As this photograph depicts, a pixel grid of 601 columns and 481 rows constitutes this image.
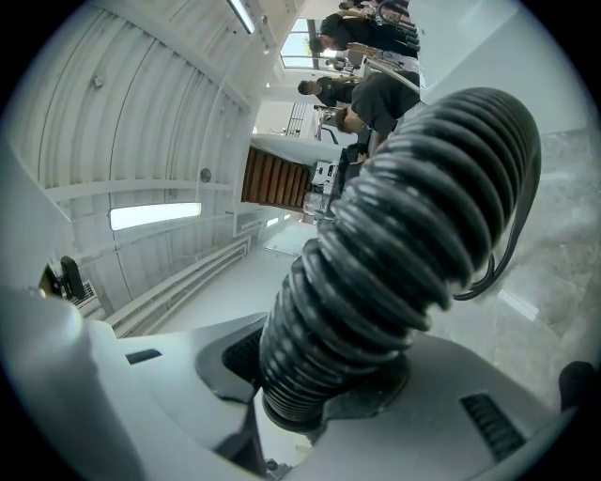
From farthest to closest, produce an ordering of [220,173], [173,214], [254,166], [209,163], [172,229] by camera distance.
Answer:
[254,166] → [220,173] → [209,163] → [172,229] → [173,214]

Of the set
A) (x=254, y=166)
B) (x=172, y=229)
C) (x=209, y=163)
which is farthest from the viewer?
(x=254, y=166)

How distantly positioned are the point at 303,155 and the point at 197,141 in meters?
2.28

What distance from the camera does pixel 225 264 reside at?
8.723 feet

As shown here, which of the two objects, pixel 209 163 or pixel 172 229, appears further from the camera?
pixel 209 163

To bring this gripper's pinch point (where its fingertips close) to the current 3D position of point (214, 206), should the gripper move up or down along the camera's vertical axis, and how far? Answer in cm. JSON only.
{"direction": "up", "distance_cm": 73.7}

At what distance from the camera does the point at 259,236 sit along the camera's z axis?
175.75 inches

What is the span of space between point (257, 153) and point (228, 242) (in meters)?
2.14

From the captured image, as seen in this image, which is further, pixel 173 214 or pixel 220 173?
pixel 220 173

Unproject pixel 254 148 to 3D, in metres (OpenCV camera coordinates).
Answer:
(-1.096, -2.135, 2.803)

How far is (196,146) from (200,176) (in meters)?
0.61

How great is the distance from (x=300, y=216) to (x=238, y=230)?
5476 mm

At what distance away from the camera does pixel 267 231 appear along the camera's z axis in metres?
5.16

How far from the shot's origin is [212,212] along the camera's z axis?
2379 mm

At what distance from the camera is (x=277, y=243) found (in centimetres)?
475.8

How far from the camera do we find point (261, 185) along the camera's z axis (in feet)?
10.84

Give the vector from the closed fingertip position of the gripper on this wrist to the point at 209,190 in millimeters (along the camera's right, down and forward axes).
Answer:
(-1614, -965, 2026)

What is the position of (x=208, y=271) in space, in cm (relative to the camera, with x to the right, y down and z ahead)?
(-168.8, 51.1, 225.3)

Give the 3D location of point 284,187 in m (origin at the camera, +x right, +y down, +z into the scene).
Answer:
(-0.531, -1.542, 3.800)

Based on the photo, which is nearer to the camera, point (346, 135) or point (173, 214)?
point (173, 214)

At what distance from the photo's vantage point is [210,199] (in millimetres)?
2224

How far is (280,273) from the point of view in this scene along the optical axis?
3137 mm

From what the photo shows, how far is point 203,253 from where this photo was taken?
2.24m

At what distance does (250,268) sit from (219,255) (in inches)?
34.21

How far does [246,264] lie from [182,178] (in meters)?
2.21

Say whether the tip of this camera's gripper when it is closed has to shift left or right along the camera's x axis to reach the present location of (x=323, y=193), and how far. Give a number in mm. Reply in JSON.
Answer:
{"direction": "right", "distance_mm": 499}

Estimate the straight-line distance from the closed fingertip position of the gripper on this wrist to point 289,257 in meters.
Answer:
3.94
